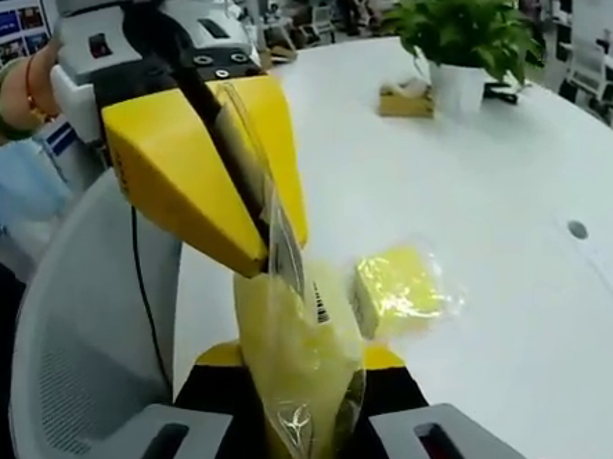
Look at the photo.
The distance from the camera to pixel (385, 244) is 14.8 in.
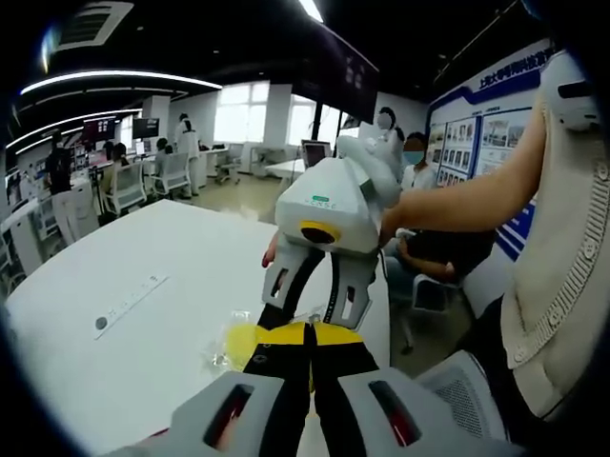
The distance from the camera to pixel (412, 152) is 54.1 in.
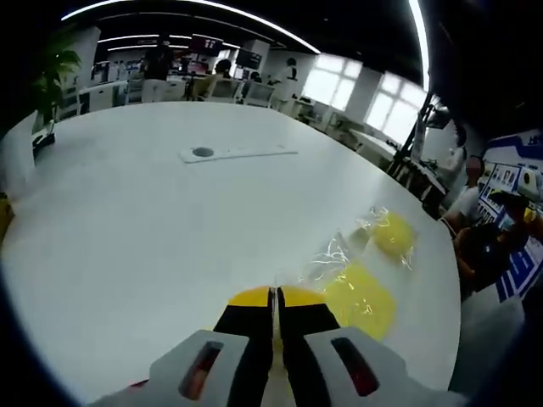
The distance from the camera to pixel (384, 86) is 130.9 in.
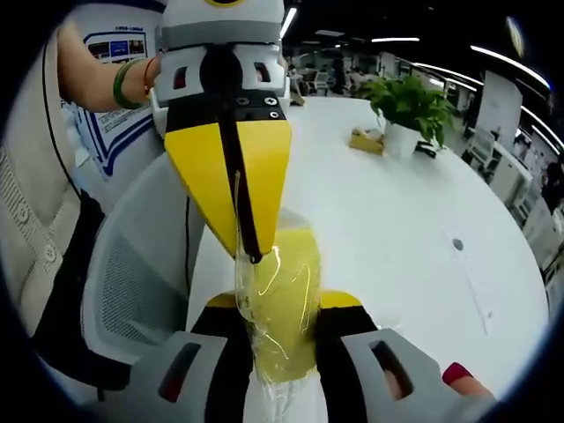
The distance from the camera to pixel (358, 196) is 17.3 in.
